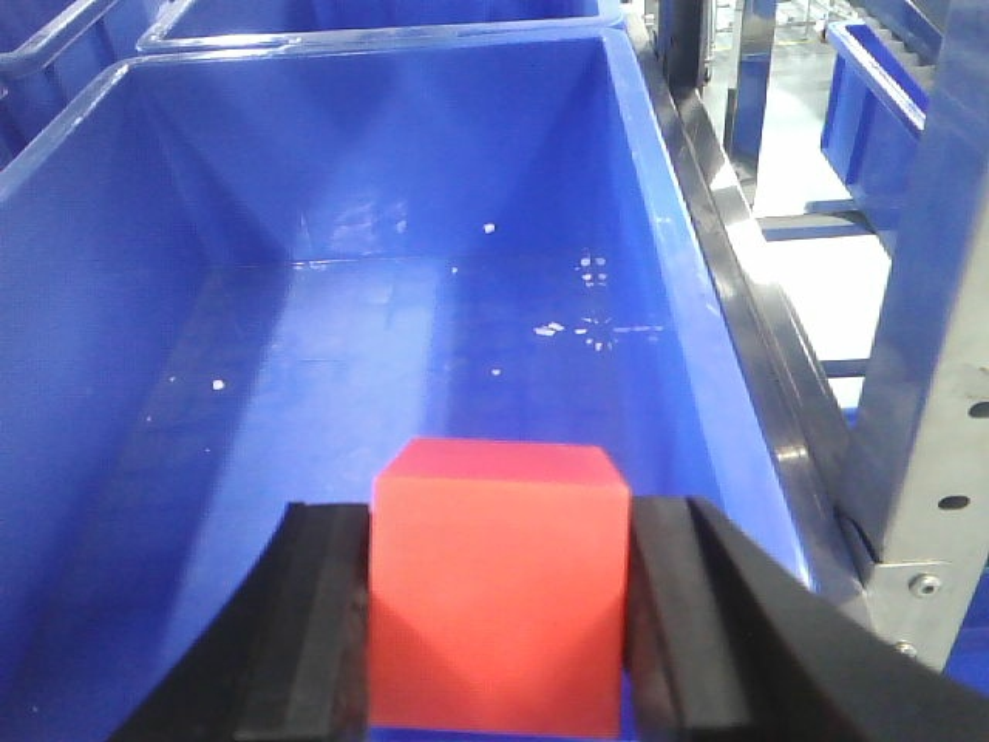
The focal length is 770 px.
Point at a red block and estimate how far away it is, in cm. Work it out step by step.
Position in the image: (499, 540)
Edge pixels: (372, 581), (625, 593)
Apparent size = sqrt((625 - 372)**2 + (593 - 581)**2) = 253 px
Actual size ~ 3.3 cm
Distance = focal length * actual size / apparent size = 770 * 3.3 / 253 = 10.0 cm
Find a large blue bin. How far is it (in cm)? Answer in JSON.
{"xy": [56, 42], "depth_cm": 57.7}
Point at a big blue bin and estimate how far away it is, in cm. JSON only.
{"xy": [286, 263], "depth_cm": 60.8}
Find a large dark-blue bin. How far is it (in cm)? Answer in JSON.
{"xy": [873, 124], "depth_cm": 88.9}
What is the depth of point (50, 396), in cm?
41.2
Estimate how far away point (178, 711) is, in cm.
7.0
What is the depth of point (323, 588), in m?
0.091
